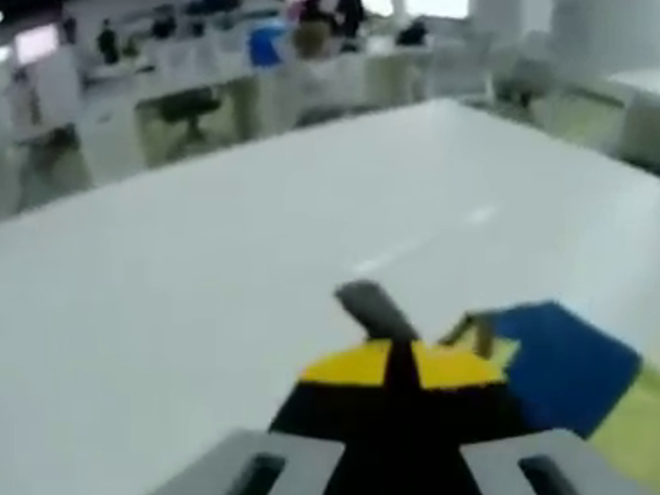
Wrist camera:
### Which of these is closer to the viewer: the spot at pixel (x=314, y=390) or the spot at pixel (x=625, y=300)?
(A) the spot at pixel (x=625, y=300)
(B) the spot at pixel (x=314, y=390)
(B) the spot at pixel (x=314, y=390)

### Guess how far the spot at pixel (x=616, y=106) is from the lens.
(A) 224.3 inches
(B) 131.0 inches
(B) 131.0 inches

### How far is the spot at pixel (x=222, y=217) from where the picture was taken?
(A) 14.2 inches
(B) 26.2 inches
(B) 26.2 inches

### Check which of the spot at pixel (x=592, y=48) and the spot at pixel (x=183, y=391) is farther from the camera.
(A) the spot at pixel (x=592, y=48)
(B) the spot at pixel (x=183, y=391)
(A) the spot at pixel (x=592, y=48)

### Estimate depth: the spot at pixel (x=520, y=243).
(A) 7.1 inches
(B) 12.1 inches
(C) 20.6 inches
(C) 20.6 inches

### Q: distance between the spot at pixel (x=616, y=106) and the spot at pixel (x=314, y=390)?
(A) 95.7 inches
(B) 844.0 inches
(C) 408.5 inches
(D) 197.7 inches
(D) 197.7 inches

### What is the direct line distance between the spot at pixel (x=625, y=300) and the spot at pixel (x=183, y=391)?
(A) 22.0 inches
(B) 11.2 inches
(A) 22.0 inches

### how far apart the spot at pixel (x=592, y=48) and the spot at pixel (x=520, y=243)
(A) 183.3 inches
(B) 104.2 inches
(A) 183.3 inches

